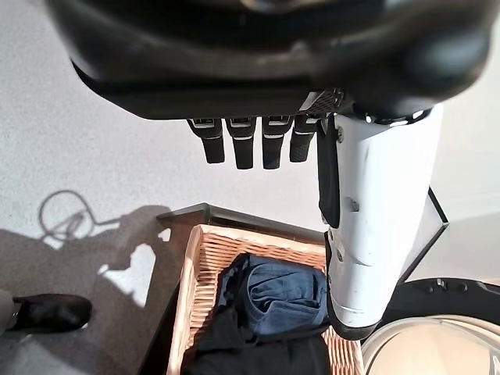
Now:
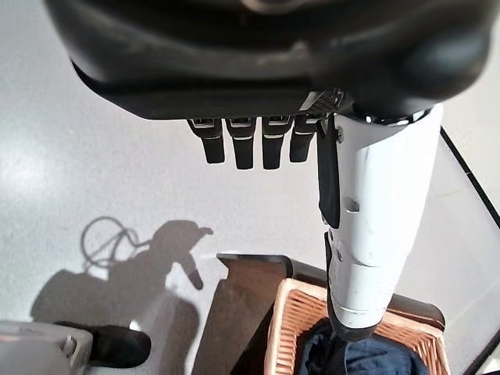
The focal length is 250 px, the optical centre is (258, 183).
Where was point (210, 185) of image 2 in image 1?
[141, 149]
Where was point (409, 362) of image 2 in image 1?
[312, 278]
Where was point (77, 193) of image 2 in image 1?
out of view
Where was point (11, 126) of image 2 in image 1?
out of view
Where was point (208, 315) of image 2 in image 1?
[153, 274]
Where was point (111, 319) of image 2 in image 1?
[45, 291]
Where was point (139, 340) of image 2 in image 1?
[79, 306]
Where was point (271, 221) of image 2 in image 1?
[211, 181]
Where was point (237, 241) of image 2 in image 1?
[176, 202]
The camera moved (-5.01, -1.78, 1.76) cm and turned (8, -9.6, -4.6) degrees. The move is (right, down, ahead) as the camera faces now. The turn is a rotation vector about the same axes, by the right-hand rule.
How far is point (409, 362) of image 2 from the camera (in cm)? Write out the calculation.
Same point in image 1: (312, 278)
Lens distortion: small
With the camera's turn undone = (312, 278) rotated by (-8, 9.6, 4.6) degrees = (353, 333)
Parallax in x = 353 − 409 = -56 px
Pixels from centre = 353 − 258 = 95 px
Depth = (focal length × move right − pixels from centre × move ahead) / parallax = (250 × (-5.01) − 95 × 1.76) / (-56) = (-1252.5 − 167.2) / (-56) = -1419.7 / (-56) = 25.4 cm
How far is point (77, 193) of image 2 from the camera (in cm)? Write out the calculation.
Same point in image 1: out of view, so can't triangulate
Depth ≈ 49.3 cm
